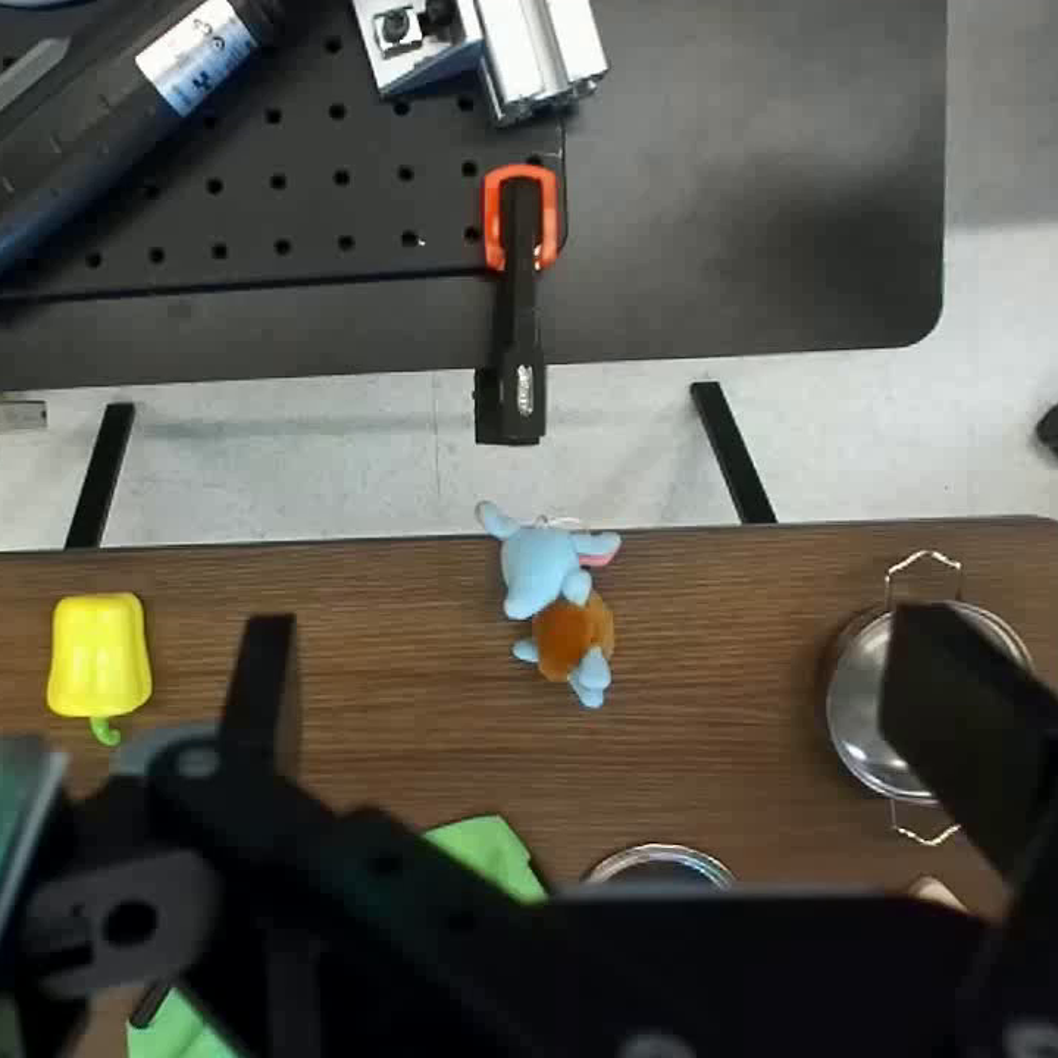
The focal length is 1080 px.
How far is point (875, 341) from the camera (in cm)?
48.5
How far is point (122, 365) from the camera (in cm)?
48.0
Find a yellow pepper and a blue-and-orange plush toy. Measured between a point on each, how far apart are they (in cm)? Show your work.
Yellow pepper: pixel (99, 657), depth ≈ 51.8 cm
Blue-and-orange plush toy: pixel (554, 587), depth ≈ 52.1 cm
Gap in the image plane ≈ 22.2 cm
Depth gap = 52.1 - 51.8 = 0.3 cm
Straight-line distance = √(gap in the image plane² + depth gap²) = √(22.2² + 0.3²) = 22.2 cm
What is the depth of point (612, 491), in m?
1.32
